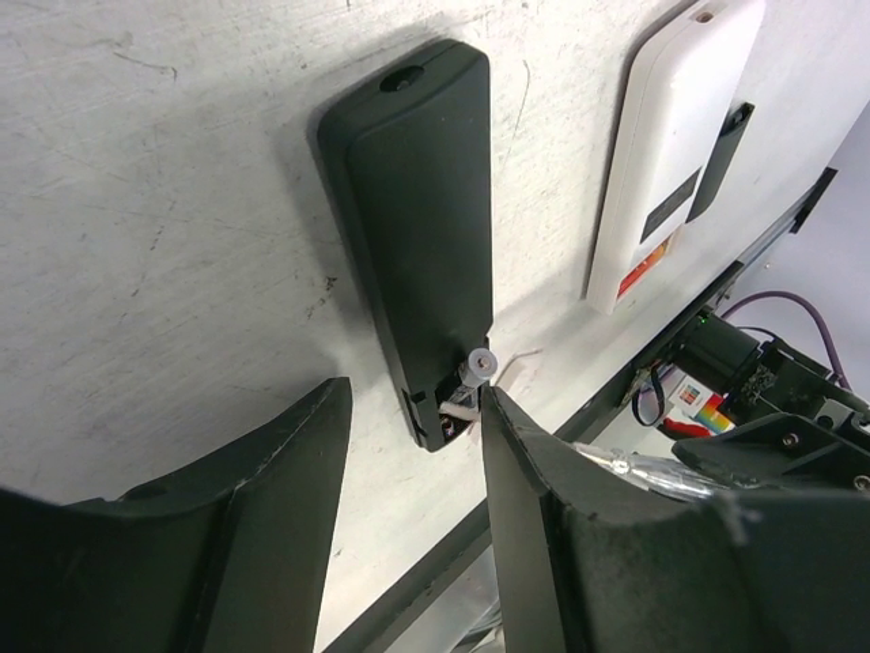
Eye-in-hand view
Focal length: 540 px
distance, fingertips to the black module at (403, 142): 7 cm.
